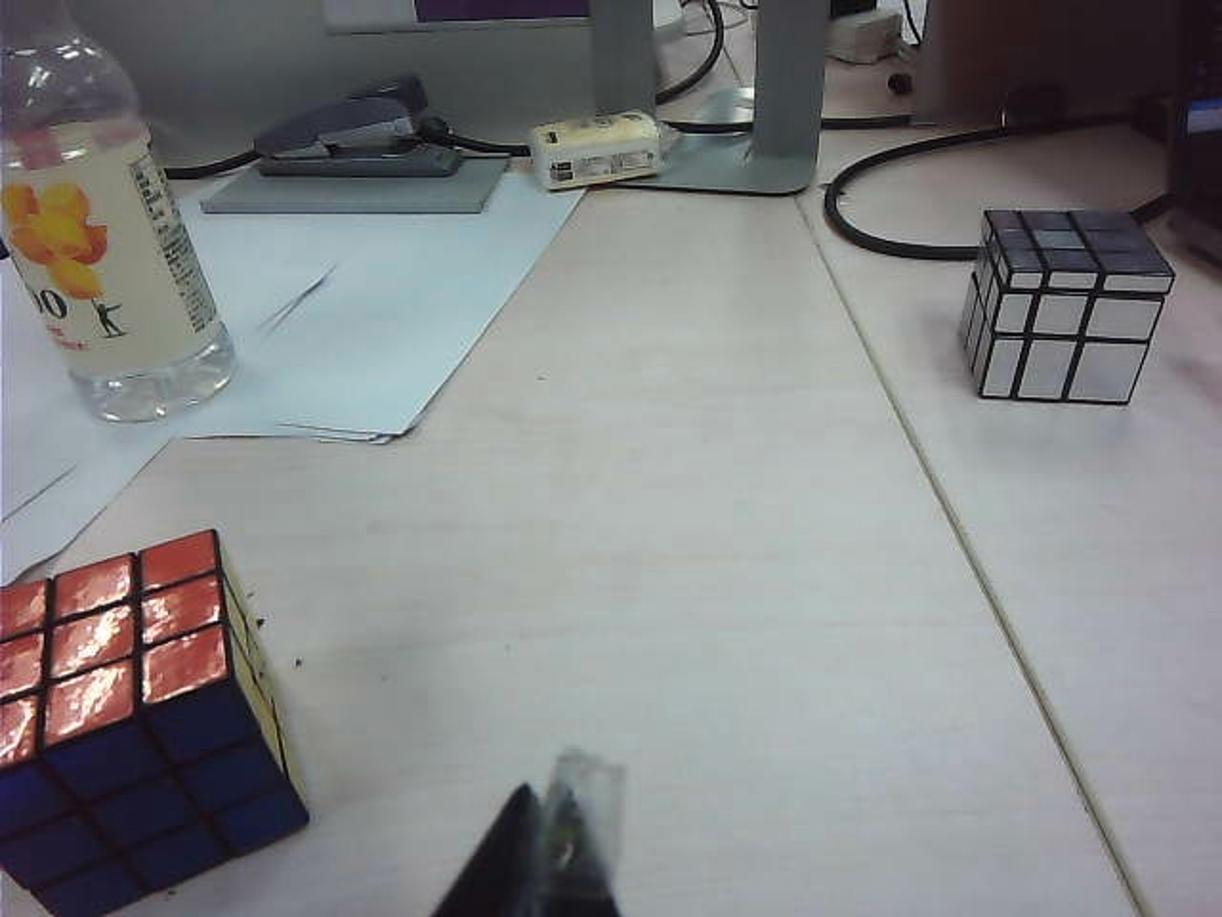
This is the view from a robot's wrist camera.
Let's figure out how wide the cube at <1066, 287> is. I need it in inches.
about 2.8 in
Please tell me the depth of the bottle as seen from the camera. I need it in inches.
about 12.6 in
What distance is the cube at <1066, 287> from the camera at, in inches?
about 12.6 in
